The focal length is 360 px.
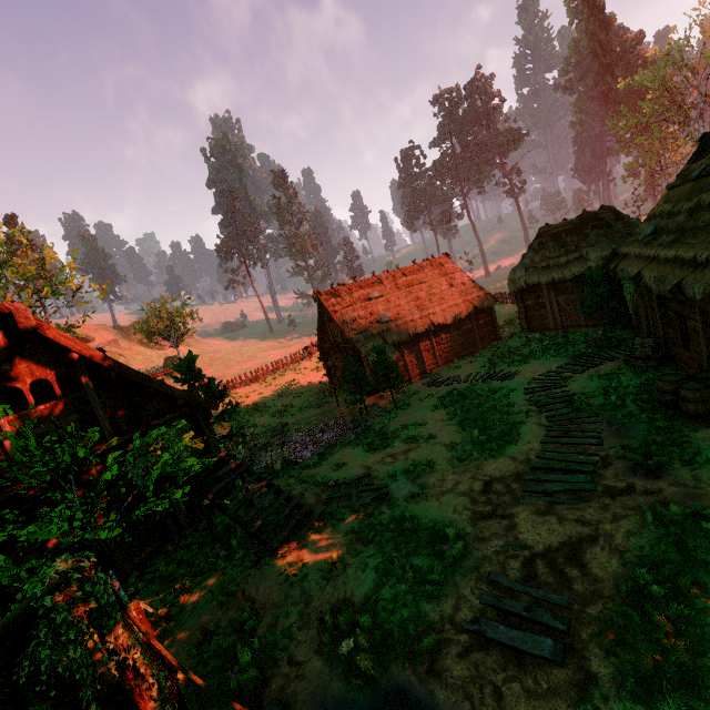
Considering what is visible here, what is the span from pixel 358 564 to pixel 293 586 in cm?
152

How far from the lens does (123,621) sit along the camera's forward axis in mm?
4992

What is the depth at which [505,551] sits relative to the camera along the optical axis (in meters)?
7.07

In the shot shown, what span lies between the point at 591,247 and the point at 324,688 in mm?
22394

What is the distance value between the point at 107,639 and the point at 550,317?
24.8 m

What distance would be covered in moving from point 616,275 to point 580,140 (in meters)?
70.6

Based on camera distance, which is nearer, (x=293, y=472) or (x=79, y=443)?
(x=79, y=443)

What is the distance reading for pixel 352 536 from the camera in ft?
29.5

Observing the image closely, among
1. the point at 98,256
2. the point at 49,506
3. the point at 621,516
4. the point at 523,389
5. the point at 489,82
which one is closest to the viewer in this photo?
the point at 621,516

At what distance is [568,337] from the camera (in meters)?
20.2

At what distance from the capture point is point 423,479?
35.3 feet

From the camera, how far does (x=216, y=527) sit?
35.9 ft

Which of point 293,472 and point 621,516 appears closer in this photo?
point 621,516

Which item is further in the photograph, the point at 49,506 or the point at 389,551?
the point at 49,506

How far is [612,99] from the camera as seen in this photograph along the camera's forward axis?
2424 inches

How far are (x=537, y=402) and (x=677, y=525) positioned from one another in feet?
24.4

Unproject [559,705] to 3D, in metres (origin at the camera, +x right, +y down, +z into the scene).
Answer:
(2.61, 4.47, 4.53)

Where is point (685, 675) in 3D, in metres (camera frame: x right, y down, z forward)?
(4.07, 3.94, 4.38)

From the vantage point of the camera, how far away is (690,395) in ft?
30.8

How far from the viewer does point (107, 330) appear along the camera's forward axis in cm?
5509

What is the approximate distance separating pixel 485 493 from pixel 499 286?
49.4m

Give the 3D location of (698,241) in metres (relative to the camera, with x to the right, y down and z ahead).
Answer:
(10.03, -3.32, 10.38)

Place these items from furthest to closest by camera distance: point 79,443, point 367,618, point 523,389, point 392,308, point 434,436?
point 392,308 > point 523,389 > point 434,436 > point 79,443 > point 367,618
